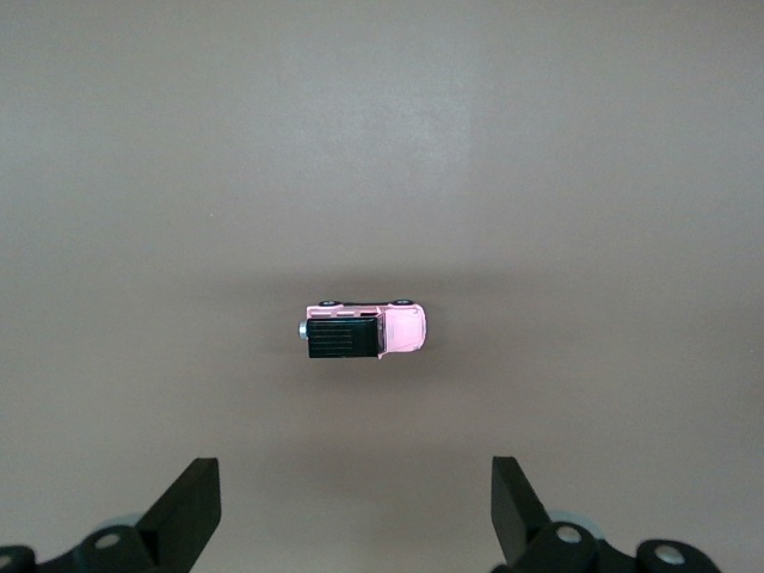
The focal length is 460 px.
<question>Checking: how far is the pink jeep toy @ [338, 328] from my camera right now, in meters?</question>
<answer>The depth is 0.459 m.</answer>
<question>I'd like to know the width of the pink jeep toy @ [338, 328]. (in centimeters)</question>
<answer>I'd say 5.4 cm.</answer>
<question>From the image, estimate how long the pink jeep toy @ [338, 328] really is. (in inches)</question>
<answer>Approximately 5.1 in.</answer>
